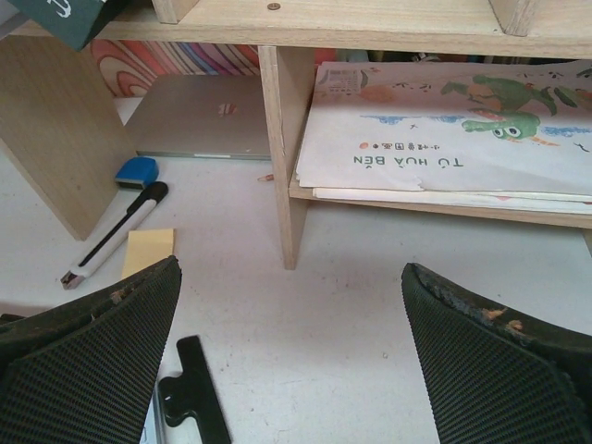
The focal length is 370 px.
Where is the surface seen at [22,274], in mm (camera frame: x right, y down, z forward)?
(-302, 54, 402)

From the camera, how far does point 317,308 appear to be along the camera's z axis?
363 mm

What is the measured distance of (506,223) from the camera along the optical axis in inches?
16.54

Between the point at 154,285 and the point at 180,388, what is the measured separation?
0.23m

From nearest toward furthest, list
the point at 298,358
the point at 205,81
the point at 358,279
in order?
the point at 298,358 < the point at 358,279 < the point at 205,81

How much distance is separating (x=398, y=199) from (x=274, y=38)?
0.470 feet

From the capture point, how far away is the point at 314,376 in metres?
0.32

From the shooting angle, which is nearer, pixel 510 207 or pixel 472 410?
pixel 472 410

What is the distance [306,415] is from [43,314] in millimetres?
265

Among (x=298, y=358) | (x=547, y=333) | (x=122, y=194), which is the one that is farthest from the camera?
(x=122, y=194)

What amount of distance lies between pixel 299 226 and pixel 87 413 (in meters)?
0.31

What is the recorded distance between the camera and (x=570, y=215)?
10.47 inches

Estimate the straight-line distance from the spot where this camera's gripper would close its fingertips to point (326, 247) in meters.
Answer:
0.26

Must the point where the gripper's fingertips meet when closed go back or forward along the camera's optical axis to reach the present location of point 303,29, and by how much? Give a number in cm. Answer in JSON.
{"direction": "forward", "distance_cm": 4.9}

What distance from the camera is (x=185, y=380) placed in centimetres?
31.6

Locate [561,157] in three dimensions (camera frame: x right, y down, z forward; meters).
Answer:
(0.206, -0.053, 0.280)

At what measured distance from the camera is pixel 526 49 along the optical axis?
185mm

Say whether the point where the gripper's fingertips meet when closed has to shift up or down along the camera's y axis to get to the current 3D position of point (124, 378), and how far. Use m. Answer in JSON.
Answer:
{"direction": "down", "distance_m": 0.025}

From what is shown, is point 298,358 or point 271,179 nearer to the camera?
point 298,358

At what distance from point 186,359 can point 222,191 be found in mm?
218

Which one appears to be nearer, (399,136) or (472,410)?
(472,410)

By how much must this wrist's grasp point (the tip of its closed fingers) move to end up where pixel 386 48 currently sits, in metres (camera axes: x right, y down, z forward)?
(0.051, -0.114, 0.048)

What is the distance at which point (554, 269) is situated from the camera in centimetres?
38.0

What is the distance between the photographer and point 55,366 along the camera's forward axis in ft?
0.24

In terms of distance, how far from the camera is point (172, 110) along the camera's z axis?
0.57 metres

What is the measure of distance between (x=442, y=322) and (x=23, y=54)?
396 mm

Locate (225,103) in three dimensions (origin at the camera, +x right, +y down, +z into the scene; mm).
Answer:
(-111, -195, 580)
